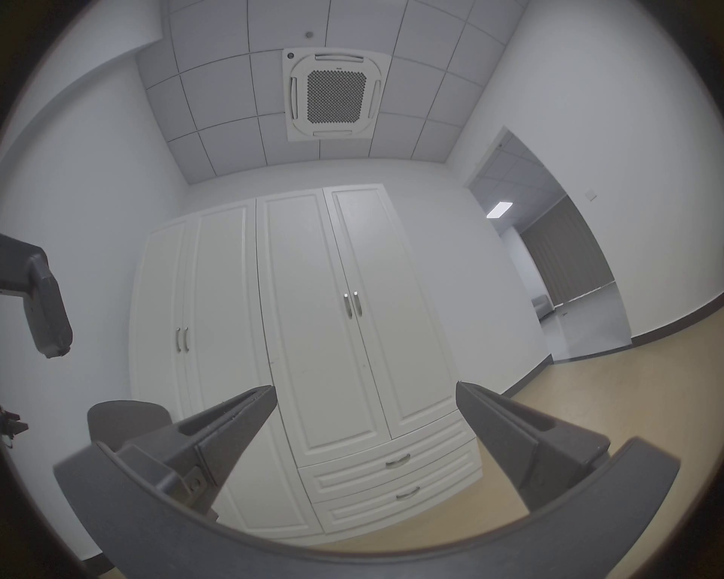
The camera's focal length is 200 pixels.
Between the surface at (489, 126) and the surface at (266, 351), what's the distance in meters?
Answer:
2.980
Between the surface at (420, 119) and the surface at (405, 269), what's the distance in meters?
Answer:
2.062
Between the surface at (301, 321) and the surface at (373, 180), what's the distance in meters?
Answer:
1.831
